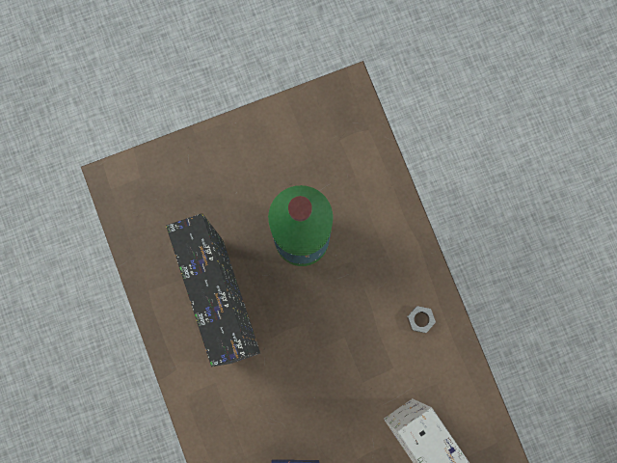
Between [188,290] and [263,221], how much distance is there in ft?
1.041

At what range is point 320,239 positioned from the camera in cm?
114.9

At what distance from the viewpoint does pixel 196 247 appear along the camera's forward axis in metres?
1.108

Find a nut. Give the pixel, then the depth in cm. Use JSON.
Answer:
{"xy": [428, 315], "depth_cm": 135.2}

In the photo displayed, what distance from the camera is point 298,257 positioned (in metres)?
1.246

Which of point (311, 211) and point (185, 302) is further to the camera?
point (185, 302)

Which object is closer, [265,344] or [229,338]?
[229,338]

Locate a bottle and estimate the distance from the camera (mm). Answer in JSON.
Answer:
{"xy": [301, 225], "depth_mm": 1107}

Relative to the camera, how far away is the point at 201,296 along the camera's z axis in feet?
3.606

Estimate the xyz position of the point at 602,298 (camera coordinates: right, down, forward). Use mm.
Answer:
(766, 175, 2230)

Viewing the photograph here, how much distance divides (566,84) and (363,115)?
3.603 feet

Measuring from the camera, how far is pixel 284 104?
1420 millimetres

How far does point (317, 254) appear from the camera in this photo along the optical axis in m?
1.273

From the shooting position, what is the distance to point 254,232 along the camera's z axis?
54.72 inches

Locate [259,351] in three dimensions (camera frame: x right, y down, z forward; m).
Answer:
(-0.077, 0.190, 1.355)

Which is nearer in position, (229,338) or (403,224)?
(229,338)

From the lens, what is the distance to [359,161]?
1.406 meters

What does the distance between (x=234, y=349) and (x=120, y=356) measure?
3.931 ft

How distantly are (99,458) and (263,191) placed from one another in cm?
110.6
